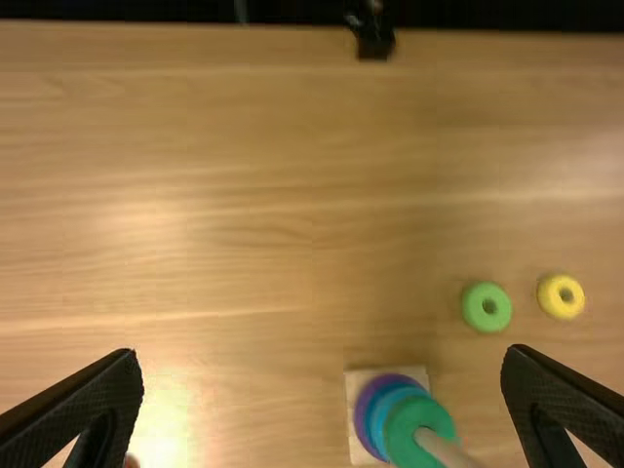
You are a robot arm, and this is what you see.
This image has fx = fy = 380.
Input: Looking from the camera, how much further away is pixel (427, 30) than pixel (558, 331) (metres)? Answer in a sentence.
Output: The camera's distance to pixel (427, 30) is greater than its distance to pixel (558, 331) by 0.075 m.
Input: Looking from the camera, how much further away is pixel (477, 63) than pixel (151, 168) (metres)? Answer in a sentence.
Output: The camera's distance to pixel (477, 63) is greater than its distance to pixel (151, 168) by 0.086 m.
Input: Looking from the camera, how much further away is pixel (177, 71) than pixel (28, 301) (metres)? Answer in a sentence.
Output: The camera's distance to pixel (177, 71) is greater than its distance to pixel (28, 301) by 0.076 m.
